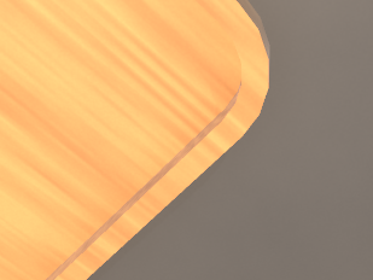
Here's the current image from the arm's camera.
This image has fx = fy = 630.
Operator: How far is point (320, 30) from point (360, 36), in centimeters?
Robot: 1.1 centimeters
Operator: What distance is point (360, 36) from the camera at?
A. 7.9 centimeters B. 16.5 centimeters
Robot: B. 16.5 centimeters
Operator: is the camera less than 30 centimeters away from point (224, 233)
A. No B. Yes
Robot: B. Yes
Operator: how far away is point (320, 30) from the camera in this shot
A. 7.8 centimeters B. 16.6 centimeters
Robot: B. 16.6 centimeters
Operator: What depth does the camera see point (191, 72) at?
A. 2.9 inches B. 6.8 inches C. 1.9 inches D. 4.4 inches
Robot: B. 6.8 inches
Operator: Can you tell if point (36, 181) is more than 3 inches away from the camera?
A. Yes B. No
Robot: A. Yes
